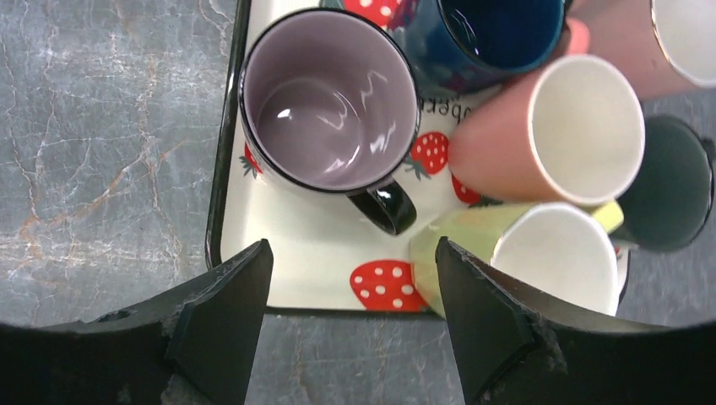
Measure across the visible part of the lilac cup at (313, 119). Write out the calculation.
True size ~ 8.4 cm
Endpoints: (241, 117), (418, 123)
Size in the image = sqrt((418 - 241)**2 + (123 - 117)**2) = 177 px
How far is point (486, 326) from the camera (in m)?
0.090
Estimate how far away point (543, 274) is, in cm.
21.1
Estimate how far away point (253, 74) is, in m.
0.170
